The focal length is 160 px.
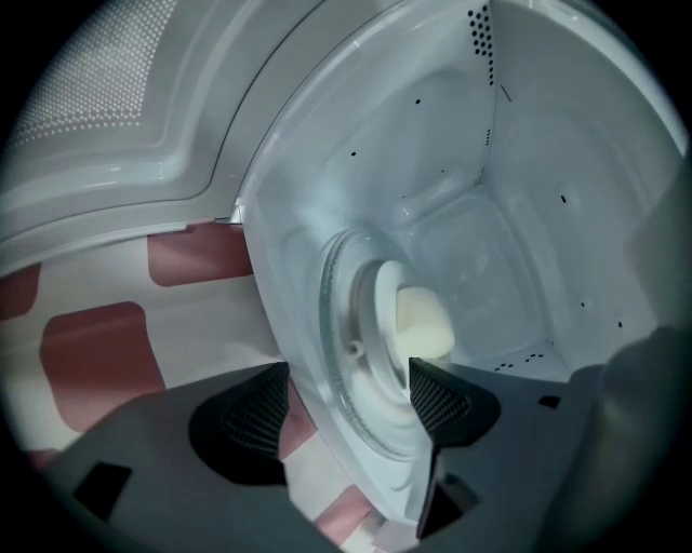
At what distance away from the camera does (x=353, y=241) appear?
149mm

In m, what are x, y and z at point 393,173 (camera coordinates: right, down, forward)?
(0.047, -0.111, 0.149)

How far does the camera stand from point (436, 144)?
11.8 cm

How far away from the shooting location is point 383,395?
0.105 metres

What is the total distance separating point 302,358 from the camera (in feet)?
0.267

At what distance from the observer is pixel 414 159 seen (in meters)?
0.135

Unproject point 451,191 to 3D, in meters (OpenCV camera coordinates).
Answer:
(0.155, -0.133, 0.204)

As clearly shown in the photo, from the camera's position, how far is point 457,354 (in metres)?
0.240

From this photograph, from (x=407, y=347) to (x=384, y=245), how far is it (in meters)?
0.128

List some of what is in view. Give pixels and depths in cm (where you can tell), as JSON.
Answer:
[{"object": "glass turntable", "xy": [336, 358]}, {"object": "pale bun", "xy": [424, 327], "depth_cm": 12.7}, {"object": "white plate", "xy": [373, 325]}]

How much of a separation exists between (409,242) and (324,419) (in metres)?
0.273

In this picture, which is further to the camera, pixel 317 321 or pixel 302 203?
pixel 302 203

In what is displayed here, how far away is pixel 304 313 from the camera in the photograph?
90mm

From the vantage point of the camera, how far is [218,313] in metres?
0.095

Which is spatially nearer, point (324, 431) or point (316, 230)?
point (324, 431)

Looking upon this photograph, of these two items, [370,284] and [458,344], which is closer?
[370,284]

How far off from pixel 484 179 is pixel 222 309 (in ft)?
1.122

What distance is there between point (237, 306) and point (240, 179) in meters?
0.086
